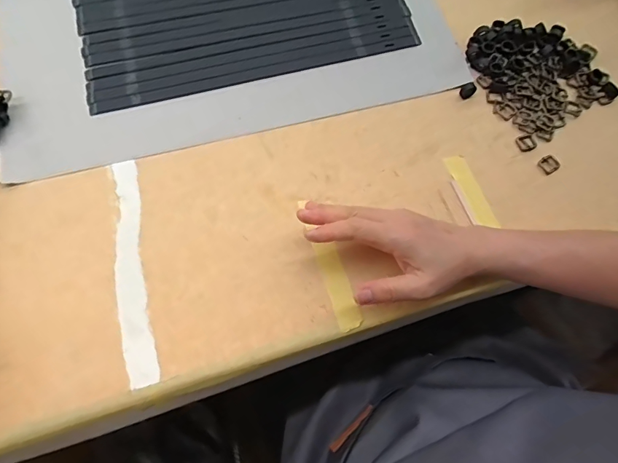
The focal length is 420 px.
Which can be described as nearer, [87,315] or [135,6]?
[87,315]

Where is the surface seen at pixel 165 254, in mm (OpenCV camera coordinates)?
(-146, 23, 438)

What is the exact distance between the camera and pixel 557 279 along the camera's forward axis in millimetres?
394

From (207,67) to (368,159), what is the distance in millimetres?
238

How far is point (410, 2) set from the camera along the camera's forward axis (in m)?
0.55

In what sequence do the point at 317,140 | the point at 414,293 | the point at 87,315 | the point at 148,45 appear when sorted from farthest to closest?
the point at 148,45 > the point at 317,140 > the point at 87,315 > the point at 414,293

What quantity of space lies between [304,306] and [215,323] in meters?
0.09

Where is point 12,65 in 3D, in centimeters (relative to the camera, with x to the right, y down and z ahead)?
(-34.5, -19.4, 51.4)

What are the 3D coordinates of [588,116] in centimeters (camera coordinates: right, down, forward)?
(36.1, -14.9, 51.0)

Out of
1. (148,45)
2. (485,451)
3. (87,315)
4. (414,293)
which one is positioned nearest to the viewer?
(485,451)

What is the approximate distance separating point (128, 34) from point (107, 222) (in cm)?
25.3

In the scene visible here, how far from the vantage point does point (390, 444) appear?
0.41 m

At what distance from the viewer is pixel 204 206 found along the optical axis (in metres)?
0.45

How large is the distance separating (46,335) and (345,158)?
1.137ft

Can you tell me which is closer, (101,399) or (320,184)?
(101,399)

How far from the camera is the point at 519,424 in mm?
297

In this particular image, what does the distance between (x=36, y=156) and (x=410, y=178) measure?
1.374 feet

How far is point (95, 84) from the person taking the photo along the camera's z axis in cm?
50.9

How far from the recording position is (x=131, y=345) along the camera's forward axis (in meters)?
0.41

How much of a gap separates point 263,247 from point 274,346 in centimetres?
10.2

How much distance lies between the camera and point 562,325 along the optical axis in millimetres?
1115

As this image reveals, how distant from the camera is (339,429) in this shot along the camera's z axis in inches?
20.32

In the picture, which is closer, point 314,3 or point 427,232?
point 427,232
